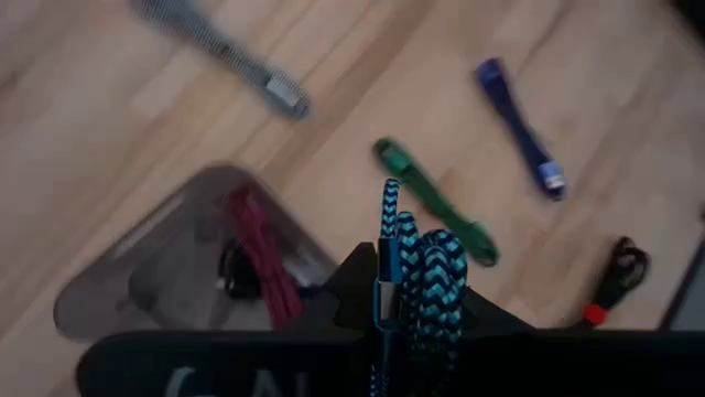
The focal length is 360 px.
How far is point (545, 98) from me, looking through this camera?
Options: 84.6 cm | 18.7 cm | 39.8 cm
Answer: 39.8 cm
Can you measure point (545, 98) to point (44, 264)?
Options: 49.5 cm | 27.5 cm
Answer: 49.5 cm
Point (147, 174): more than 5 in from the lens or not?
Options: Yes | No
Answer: Yes
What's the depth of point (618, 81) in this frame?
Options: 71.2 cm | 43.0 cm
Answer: 43.0 cm
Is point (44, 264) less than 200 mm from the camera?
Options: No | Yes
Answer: No
